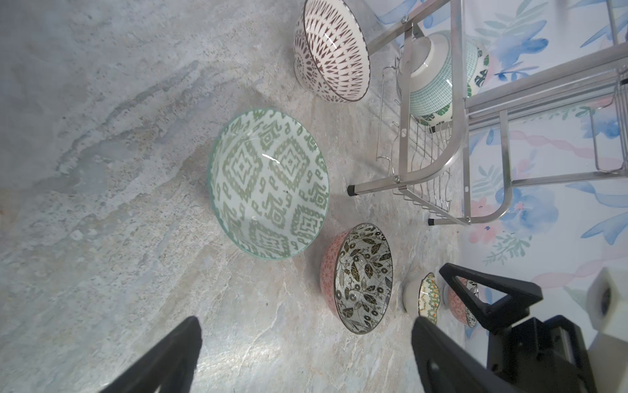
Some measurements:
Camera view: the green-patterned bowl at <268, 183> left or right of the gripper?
For the green-patterned bowl at <268, 183>, it's left.
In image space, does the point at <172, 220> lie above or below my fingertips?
In the picture, the point at <172, 220> is above the fingertips.
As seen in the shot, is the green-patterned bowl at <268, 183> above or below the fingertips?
In the shot, the green-patterned bowl at <268, 183> is above the fingertips.
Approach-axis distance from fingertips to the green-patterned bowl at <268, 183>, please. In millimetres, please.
About 158 millimetres along the axis.
